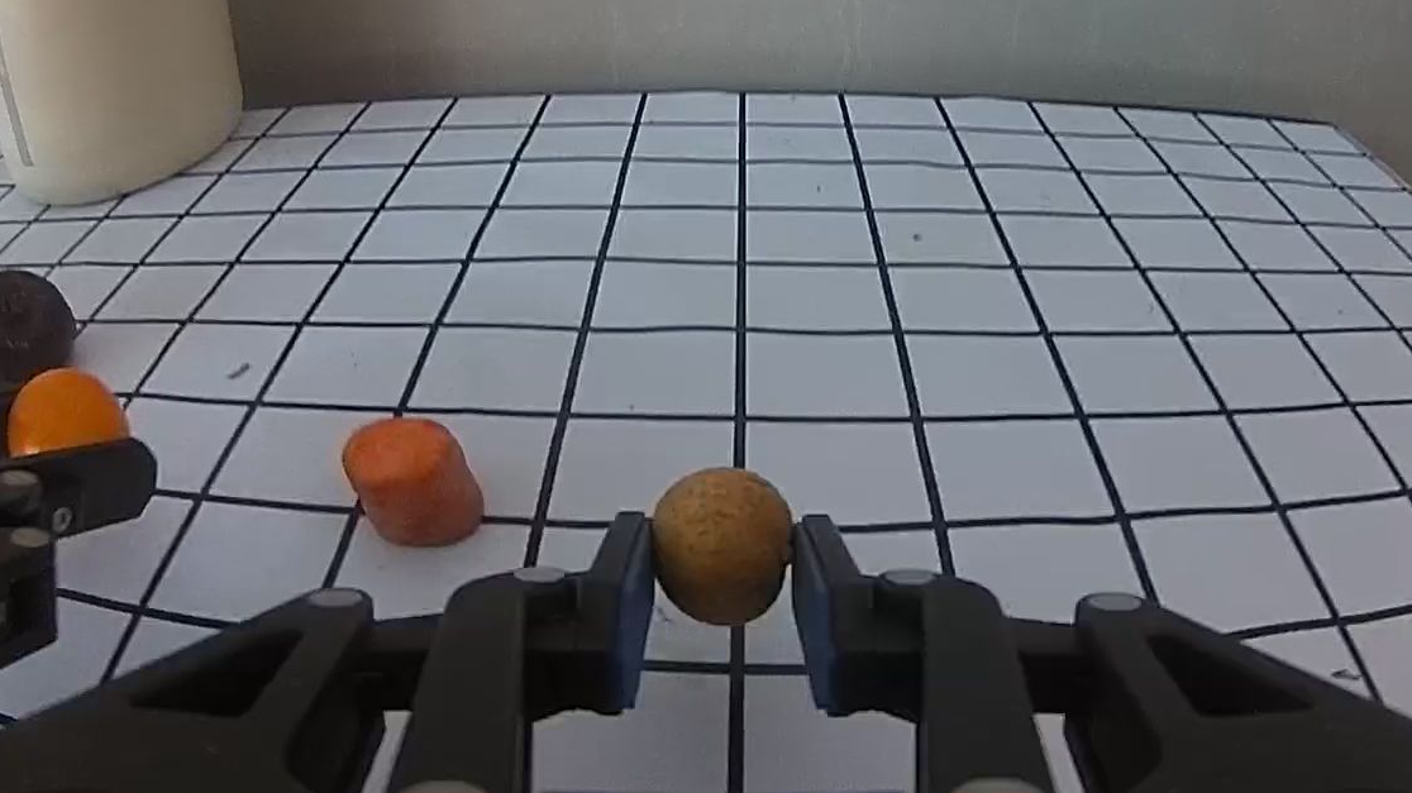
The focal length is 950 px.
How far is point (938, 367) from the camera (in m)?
0.27
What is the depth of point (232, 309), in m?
0.30
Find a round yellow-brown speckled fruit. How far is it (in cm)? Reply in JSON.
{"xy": [721, 525], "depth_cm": 13.5}
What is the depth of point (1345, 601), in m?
0.19
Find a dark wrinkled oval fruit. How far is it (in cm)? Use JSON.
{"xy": [19, 325], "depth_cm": 24.7}
